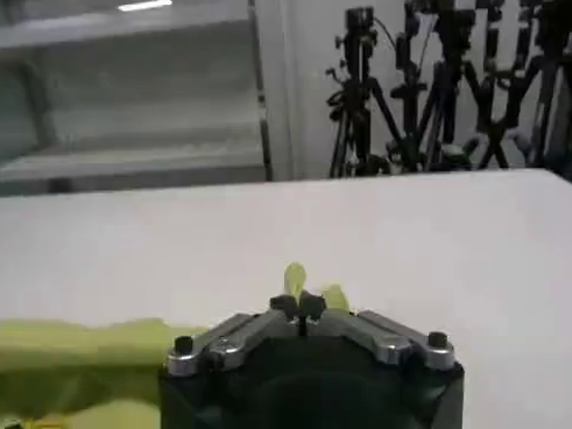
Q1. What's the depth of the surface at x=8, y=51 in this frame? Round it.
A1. About 52 inches.

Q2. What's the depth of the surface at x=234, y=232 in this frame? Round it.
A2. About 18 inches.

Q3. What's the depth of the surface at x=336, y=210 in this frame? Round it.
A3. About 19 inches.

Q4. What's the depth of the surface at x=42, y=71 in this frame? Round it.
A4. About 56 inches.

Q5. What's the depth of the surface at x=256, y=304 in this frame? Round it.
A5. About 13 inches.

